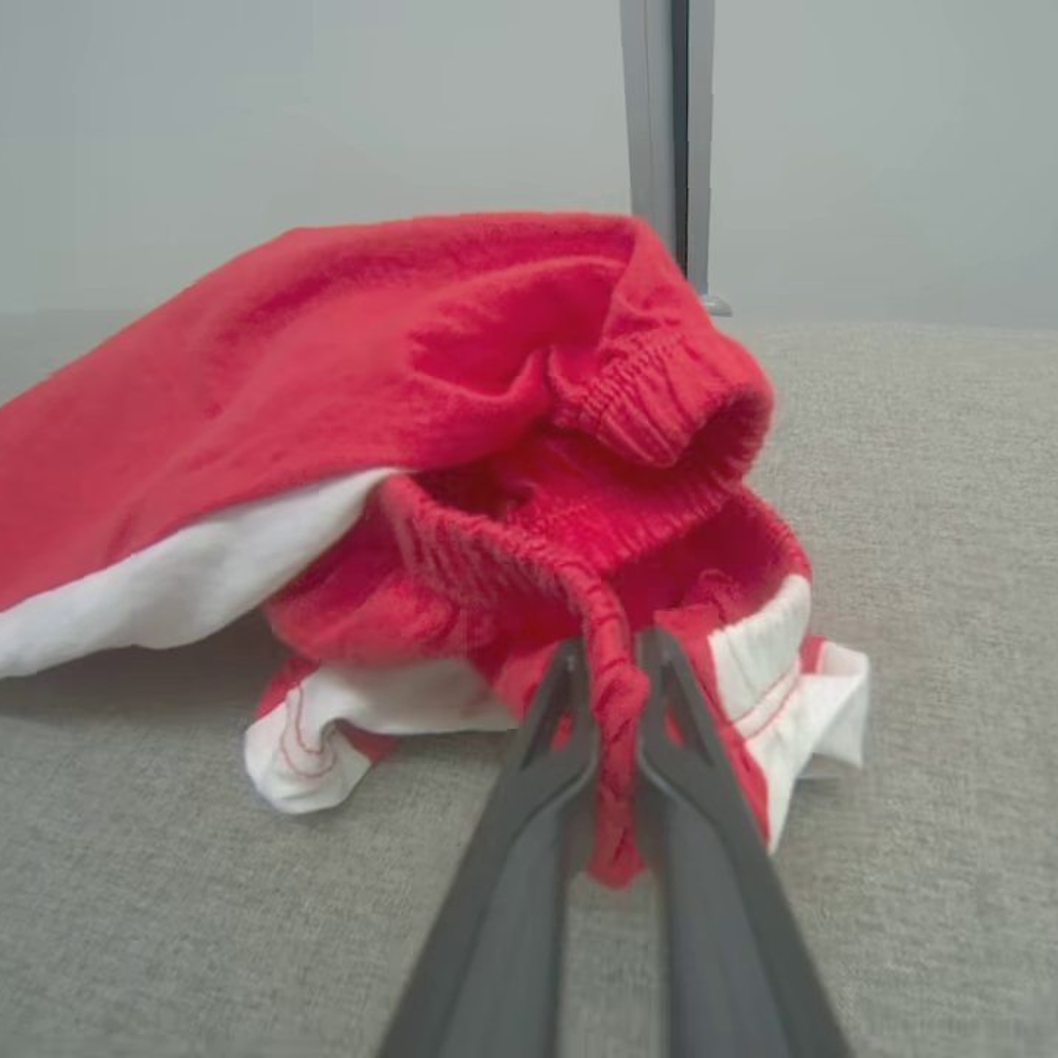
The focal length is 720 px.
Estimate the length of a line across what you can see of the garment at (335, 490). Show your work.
Actual span ≈ 12.0 cm
Edge pixels: (267, 796), (396, 223)
Span in pixels = √((396 - 267)² + (796 - 223)²) = 587 px
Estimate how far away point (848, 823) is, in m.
0.148
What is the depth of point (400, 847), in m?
0.151
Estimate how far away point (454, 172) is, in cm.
63.2
